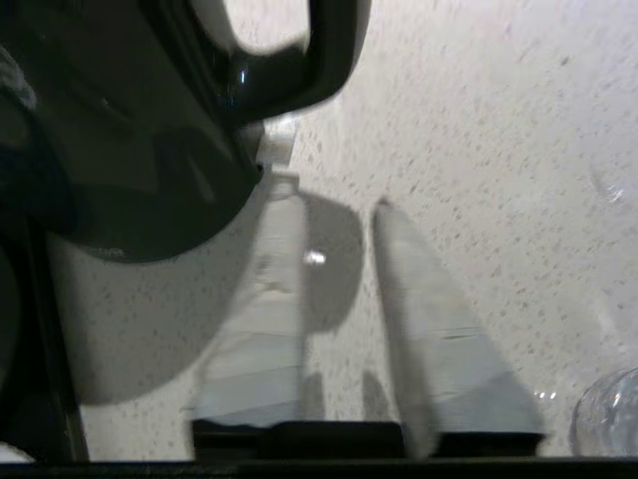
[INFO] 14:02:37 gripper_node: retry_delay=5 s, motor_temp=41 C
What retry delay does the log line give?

The log line gives a retry delay of 5 s.

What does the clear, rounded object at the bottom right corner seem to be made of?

Clear glass or plastic

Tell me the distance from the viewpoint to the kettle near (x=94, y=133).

11.3 centimetres

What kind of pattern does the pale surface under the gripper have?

It is covered in small, darker speckles.

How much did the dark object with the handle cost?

Can't tell from the photo

